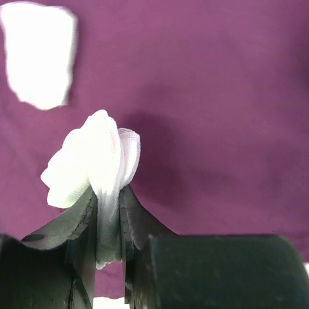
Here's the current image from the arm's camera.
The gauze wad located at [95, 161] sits 2.6 centimeters from the gripper's fingertips.
